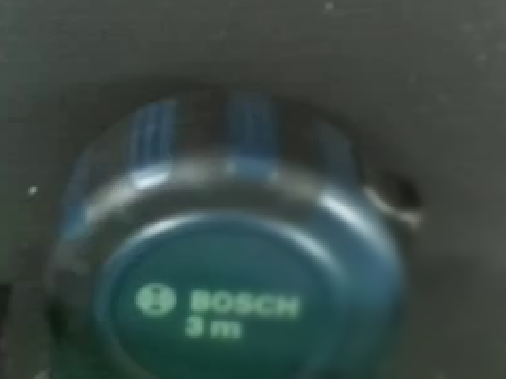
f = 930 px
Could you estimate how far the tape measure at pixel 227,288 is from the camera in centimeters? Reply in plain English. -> The depth is 15.0 cm.
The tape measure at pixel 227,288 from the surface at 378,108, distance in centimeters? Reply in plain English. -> roughly 4.9 cm
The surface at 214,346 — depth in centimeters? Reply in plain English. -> I'd say 15.4 cm.
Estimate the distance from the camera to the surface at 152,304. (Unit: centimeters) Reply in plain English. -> Depth: 15.0 cm.
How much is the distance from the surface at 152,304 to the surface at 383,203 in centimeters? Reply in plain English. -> approx 4.7 cm
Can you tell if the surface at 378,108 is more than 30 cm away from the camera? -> no
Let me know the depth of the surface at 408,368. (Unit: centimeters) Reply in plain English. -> 20.5 cm from the camera.
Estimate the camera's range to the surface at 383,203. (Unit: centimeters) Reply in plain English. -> Looks like 17.2 cm.
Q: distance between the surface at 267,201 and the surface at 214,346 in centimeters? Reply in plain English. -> 2.7 cm
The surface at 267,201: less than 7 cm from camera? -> no
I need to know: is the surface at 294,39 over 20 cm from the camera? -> no
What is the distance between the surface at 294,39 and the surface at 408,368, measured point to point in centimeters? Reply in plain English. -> I get 7.8 cm.
